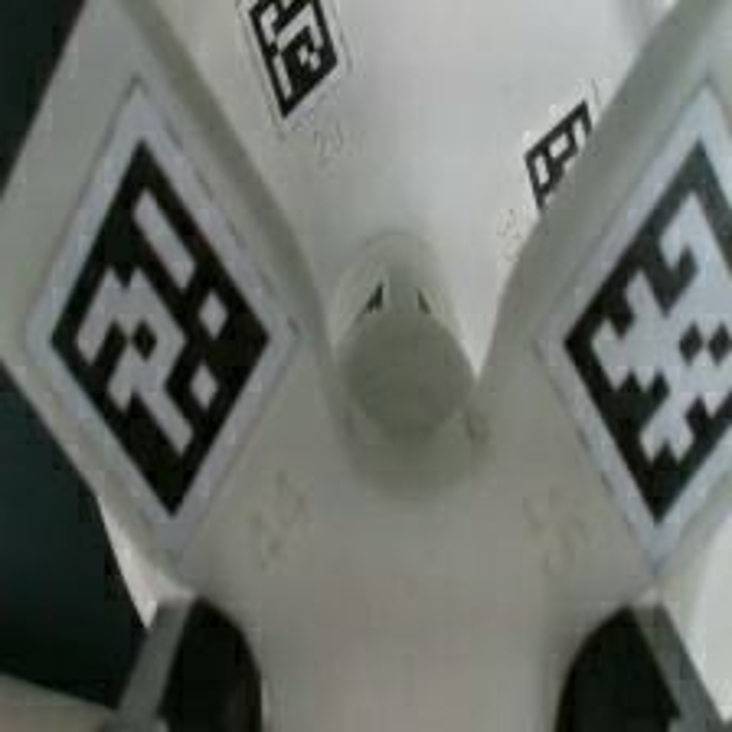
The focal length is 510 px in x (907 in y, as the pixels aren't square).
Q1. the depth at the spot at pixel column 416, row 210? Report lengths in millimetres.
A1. 163 millimetres

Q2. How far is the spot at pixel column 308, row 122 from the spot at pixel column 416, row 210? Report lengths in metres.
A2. 0.037 metres

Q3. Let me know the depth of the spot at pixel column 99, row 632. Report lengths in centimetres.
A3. 19.9 centimetres

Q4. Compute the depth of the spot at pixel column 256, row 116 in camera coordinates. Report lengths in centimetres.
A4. 15.7 centimetres

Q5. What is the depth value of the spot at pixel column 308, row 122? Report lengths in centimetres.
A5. 15.7 centimetres

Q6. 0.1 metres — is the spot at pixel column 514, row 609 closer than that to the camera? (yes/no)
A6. yes

